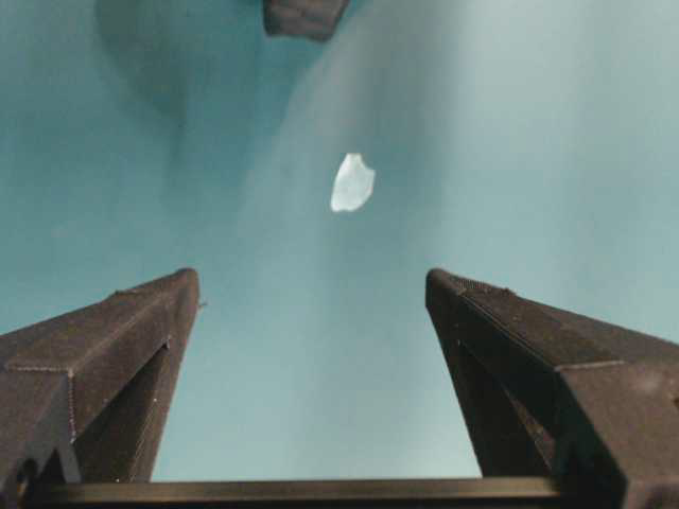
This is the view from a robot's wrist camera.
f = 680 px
Estimate how far from the lens the small pale scrap is. In inches, please. Number only. -> 8
